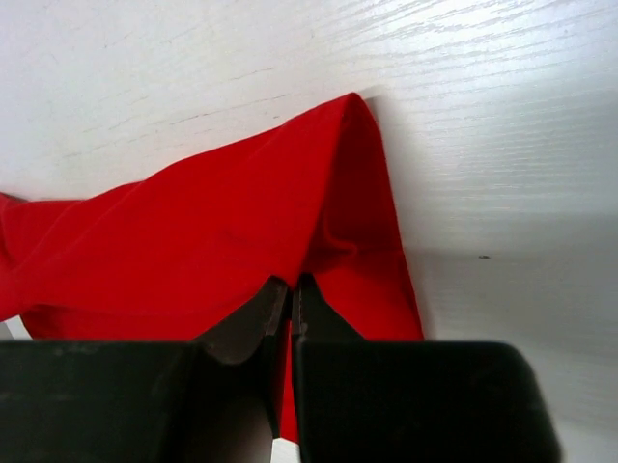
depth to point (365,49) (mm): 158
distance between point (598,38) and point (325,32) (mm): 100
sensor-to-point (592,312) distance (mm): 144
